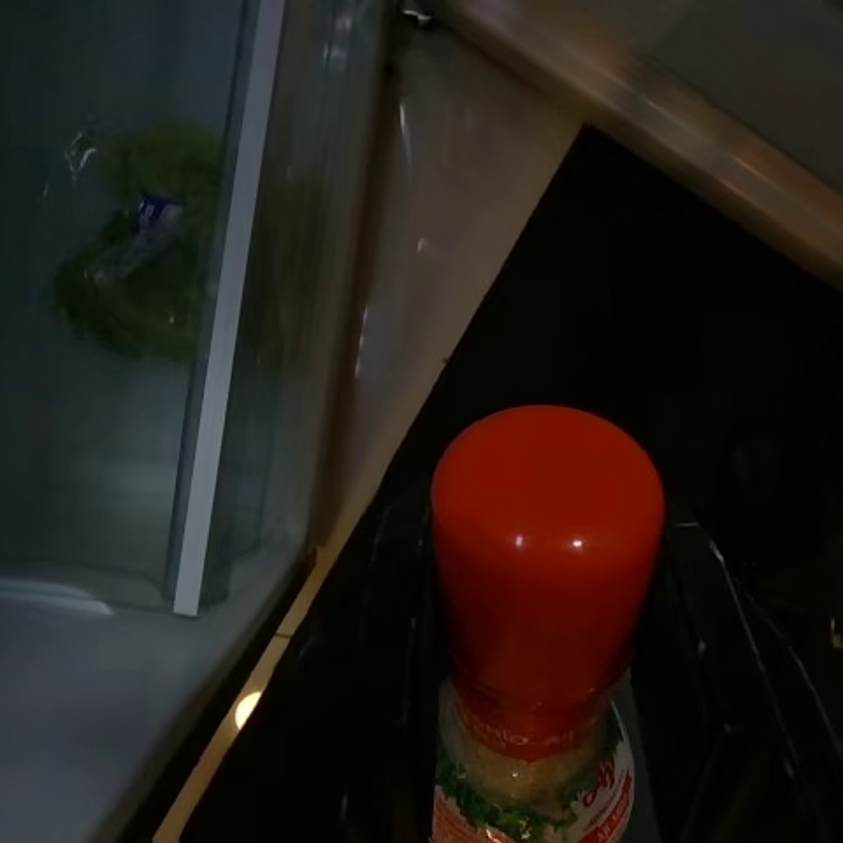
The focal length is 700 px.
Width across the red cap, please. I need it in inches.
0.9 inches
